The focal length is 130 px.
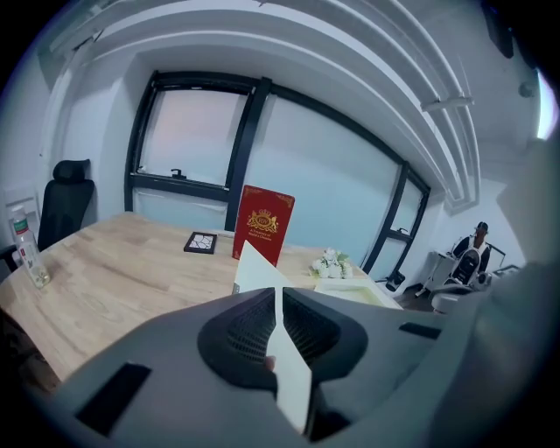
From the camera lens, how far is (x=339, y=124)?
92.6cm

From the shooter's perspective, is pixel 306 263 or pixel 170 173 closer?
pixel 306 263

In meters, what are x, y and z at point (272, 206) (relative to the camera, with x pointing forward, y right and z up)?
(0.415, -0.020, 0.057)

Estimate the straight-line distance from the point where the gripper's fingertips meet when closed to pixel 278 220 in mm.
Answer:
322

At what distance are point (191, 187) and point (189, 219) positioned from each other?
0.255 m

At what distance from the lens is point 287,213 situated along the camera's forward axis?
41.6 cm

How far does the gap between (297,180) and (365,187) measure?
0.740 meters

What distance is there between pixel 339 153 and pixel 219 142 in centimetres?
96.4

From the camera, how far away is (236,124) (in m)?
0.783

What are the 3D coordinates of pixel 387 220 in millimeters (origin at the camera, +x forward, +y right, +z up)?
(1319, 1287, 48)

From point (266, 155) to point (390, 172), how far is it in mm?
1385

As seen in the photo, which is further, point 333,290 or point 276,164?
point 276,164

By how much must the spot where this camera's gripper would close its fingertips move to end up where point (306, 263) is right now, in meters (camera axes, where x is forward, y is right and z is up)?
(0.459, 0.116, -0.124)

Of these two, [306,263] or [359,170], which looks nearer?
[306,263]

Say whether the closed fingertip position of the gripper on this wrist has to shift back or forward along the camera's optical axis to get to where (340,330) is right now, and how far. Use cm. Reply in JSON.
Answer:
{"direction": "back", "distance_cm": 6.2}

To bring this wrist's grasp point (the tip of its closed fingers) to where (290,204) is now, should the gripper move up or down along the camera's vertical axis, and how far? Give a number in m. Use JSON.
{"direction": "up", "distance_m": 0.115}

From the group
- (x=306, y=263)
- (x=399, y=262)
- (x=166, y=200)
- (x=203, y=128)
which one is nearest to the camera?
(x=306, y=263)

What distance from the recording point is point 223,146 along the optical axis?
817 millimetres

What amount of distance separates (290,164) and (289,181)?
0.425 ft

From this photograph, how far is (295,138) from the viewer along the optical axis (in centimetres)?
91.1

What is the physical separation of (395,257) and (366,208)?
1.218 m

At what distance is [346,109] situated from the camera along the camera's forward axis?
78.8cm

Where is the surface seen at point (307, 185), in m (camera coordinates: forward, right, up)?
(1.049, 0.236, 0.321)

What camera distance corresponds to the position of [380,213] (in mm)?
1322

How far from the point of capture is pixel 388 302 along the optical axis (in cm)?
31.5

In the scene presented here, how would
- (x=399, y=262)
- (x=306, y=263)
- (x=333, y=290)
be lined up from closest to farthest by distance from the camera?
1. (x=333, y=290)
2. (x=306, y=263)
3. (x=399, y=262)

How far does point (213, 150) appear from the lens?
810 millimetres
